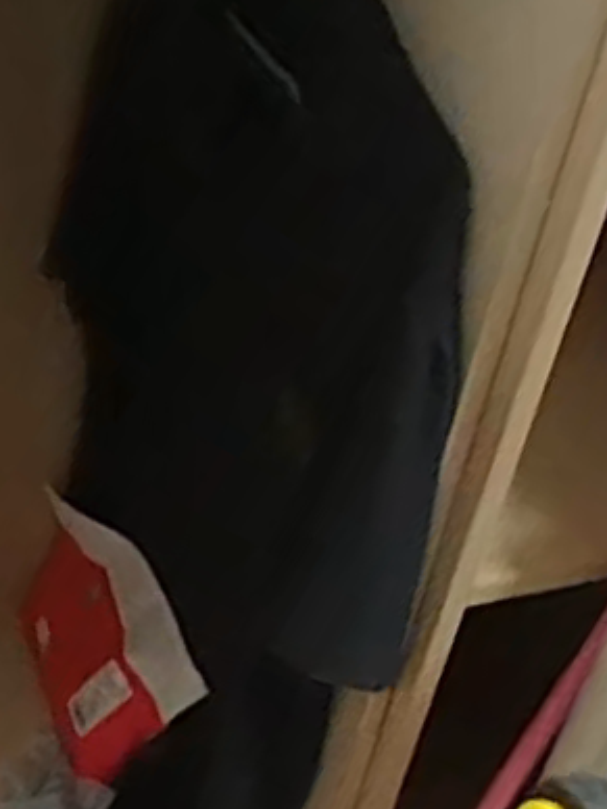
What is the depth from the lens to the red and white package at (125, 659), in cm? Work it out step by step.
Opposite edges: (52, 499), (157, 736)
True size across the view ≈ 25.3 cm
Apparent size = √((157 − 52)² + (736 − 499)²) = 259 px
Focal length ≈ 1260 px
Depth = focal length × true size ÷ apparent size = 1260 × 25.3 ÷ 259 = 123.1 cm
